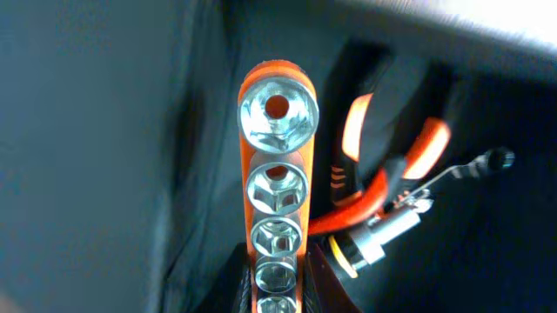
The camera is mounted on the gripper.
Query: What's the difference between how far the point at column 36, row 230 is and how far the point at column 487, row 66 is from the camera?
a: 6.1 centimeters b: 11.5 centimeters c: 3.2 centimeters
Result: c: 3.2 centimeters
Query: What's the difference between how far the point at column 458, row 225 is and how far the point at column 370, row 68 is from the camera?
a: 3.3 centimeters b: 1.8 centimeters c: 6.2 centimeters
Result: a: 3.3 centimeters
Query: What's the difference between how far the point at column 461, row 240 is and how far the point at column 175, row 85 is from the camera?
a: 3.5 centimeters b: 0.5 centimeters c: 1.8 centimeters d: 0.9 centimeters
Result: a: 3.5 centimeters
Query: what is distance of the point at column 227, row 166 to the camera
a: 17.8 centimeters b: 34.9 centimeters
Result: a: 17.8 centimeters
